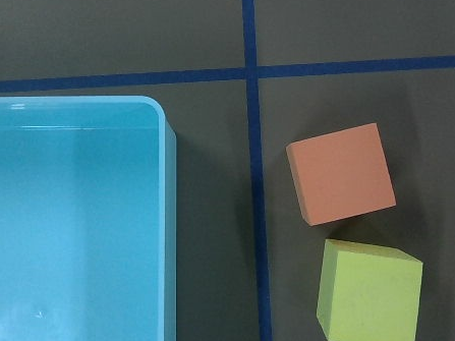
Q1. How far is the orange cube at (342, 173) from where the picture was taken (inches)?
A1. 13.2in

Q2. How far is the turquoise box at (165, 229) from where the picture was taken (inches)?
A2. 12.1in

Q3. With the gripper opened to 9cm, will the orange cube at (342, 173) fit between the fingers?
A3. yes

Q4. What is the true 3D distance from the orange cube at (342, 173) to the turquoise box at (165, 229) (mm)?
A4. 129mm

